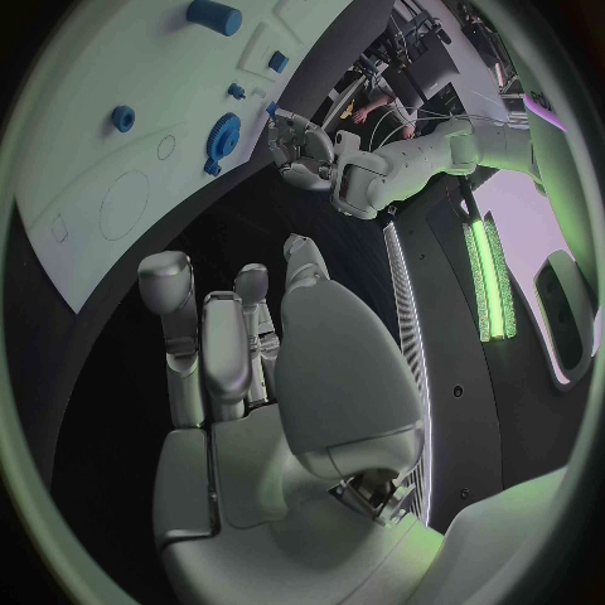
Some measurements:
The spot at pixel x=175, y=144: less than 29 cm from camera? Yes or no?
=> Yes
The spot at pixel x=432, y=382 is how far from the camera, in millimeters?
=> I'd say 1214 mm.
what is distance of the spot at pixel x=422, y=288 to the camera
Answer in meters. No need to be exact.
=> The camera is 1.71 m from the spot at pixel x=422, y=288.
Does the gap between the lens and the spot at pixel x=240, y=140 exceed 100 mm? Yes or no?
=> Yes
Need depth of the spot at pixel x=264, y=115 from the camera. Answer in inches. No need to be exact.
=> I'd estimate 10 in.
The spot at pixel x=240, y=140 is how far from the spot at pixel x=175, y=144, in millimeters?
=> Around 158 mm.
